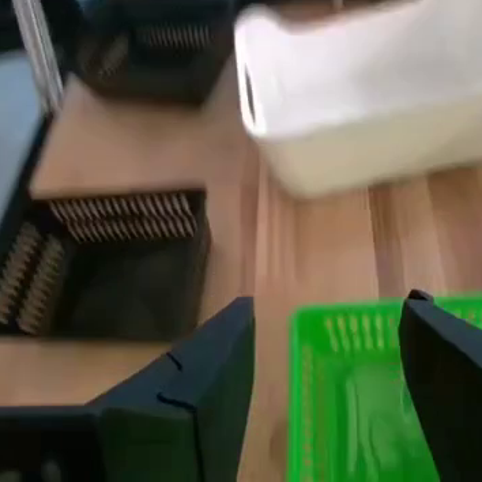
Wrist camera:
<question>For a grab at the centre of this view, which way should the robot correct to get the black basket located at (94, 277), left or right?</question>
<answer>left</answer>
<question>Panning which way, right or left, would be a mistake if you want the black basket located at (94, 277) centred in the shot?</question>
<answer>right</answer>
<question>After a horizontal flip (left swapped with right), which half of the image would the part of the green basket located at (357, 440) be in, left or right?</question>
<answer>left</answer>
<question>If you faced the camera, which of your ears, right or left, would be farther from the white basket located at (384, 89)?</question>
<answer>right</answer>
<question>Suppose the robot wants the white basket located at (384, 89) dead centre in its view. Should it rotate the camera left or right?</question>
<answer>right</answer>
